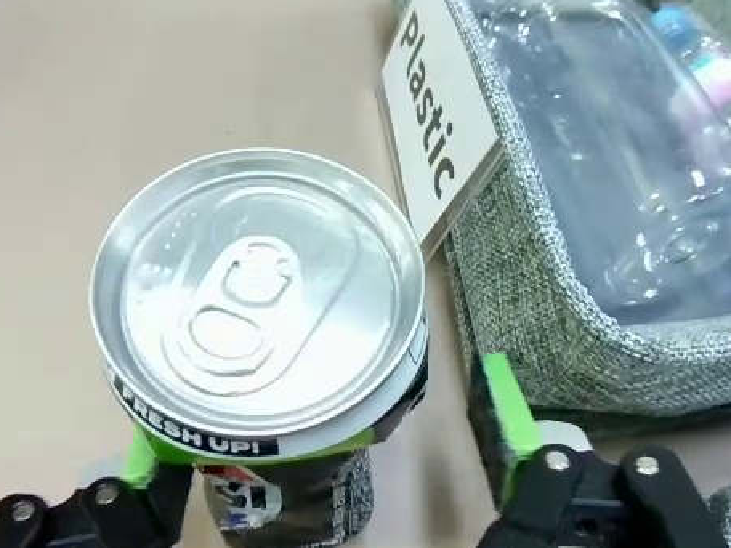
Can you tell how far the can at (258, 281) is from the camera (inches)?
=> about 3.6 inches
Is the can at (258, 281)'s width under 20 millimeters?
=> no
